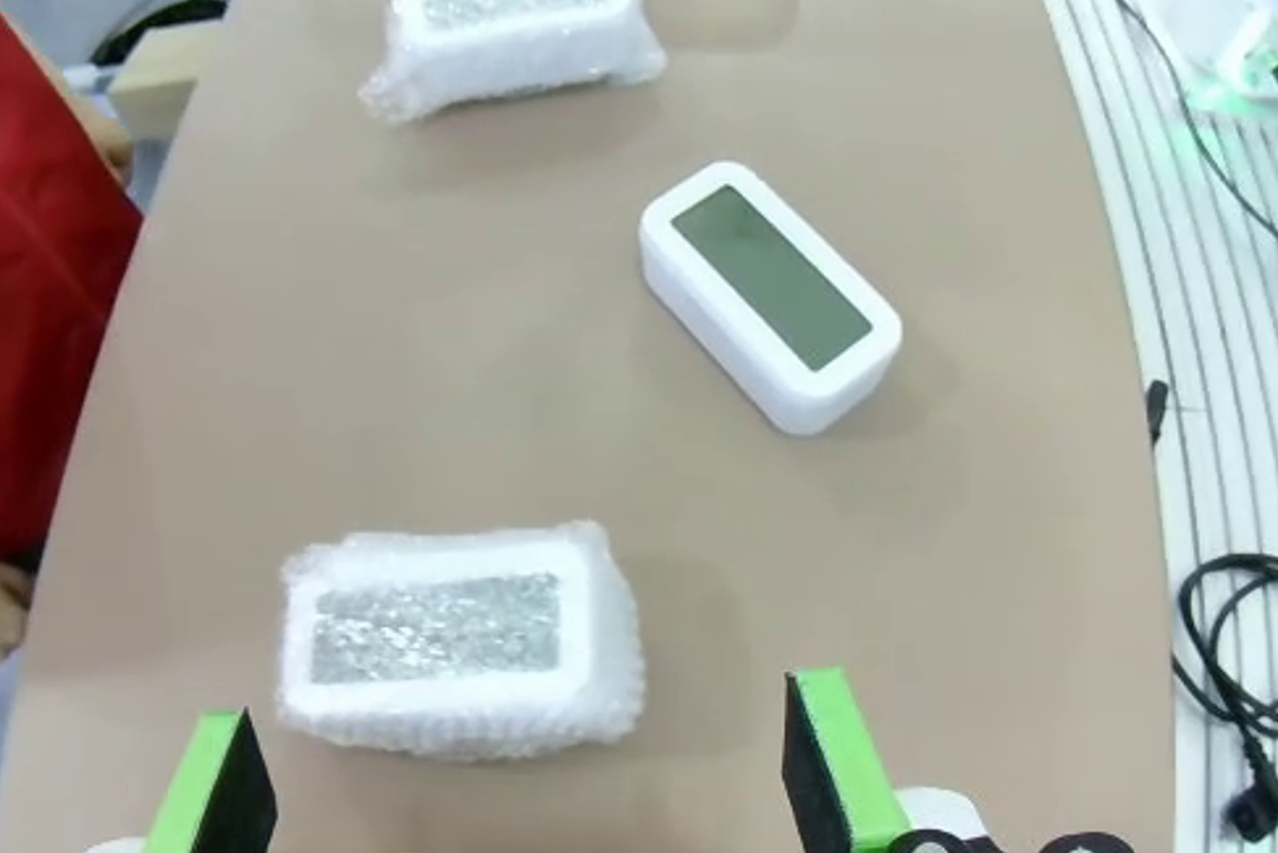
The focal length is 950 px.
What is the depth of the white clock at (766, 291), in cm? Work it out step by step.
Actual size ~ 7.9 cm
Endpoints: (708, 349), (820, 238)
Size in pixels = sqrt((820 - 708)**2 + (349 - 238)**2) = 158 px
Depth = focal length * actual size / size in pixels = 950 * 7.9 / 158 = 47.5 cm
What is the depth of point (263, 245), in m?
0.548
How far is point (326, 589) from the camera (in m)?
0.402
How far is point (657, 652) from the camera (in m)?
0.429
